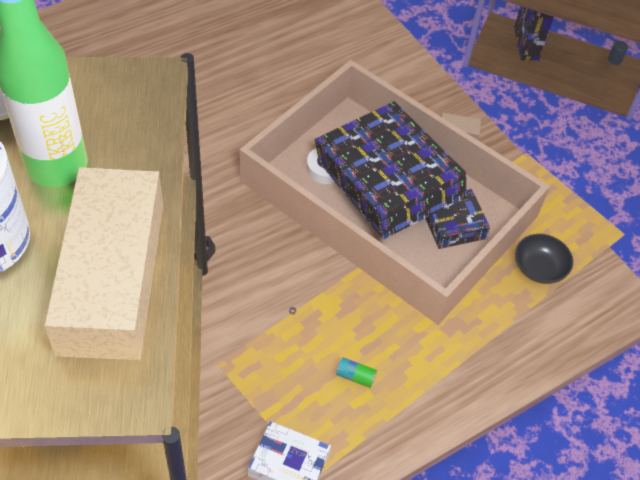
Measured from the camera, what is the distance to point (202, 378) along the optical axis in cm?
127.1

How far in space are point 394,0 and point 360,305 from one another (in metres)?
1.929

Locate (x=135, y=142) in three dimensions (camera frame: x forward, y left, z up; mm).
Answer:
(955, 185, 98)

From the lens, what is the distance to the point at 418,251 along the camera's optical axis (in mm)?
1408

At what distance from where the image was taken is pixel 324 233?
4.572 ft

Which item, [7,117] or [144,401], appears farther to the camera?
[7,117]

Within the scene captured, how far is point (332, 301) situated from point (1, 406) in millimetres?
636

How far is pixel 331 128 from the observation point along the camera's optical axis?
153.8 centimetres

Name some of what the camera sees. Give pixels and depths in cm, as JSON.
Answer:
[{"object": "box", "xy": [106, 265], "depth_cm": 80.5}]

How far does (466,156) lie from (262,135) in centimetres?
31.7

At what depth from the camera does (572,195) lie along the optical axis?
149.1cm

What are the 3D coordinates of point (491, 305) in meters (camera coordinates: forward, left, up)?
(1.364, -0.245, -0.094)

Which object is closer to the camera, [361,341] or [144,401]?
[144,401]

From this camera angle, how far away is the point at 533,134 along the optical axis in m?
2.764

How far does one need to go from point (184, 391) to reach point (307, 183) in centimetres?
52.9

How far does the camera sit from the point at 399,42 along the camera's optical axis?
5.476 feet

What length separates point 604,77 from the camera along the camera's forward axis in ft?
9.531

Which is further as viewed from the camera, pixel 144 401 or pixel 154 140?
pixel 154 140
